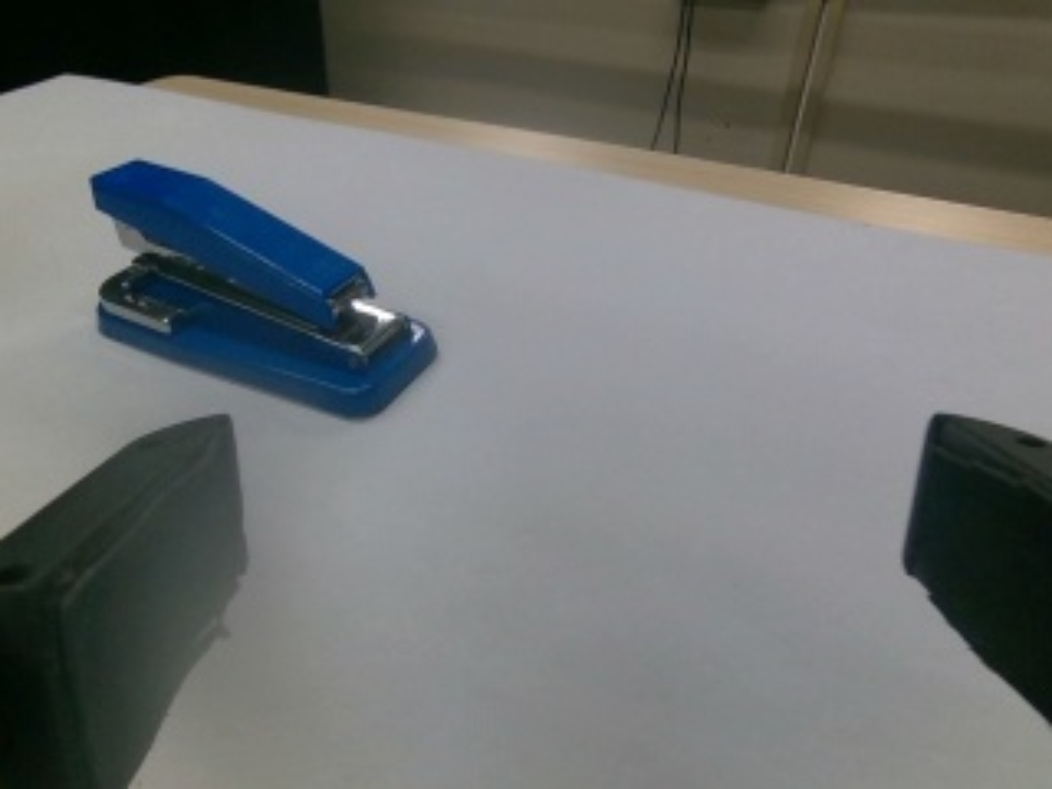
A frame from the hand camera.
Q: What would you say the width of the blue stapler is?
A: Looks like 5.6 centimeters.
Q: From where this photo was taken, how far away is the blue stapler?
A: The depth is 25.3 centimeters.
